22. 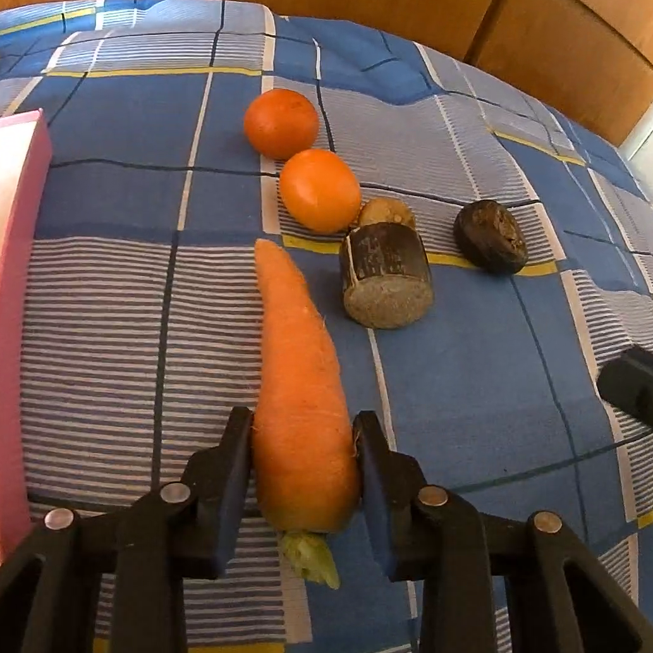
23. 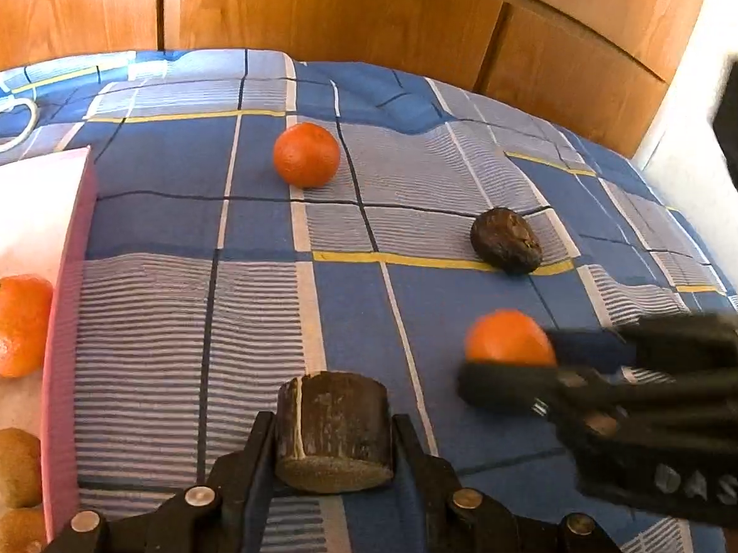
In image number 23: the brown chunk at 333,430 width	3.2 centimeters.
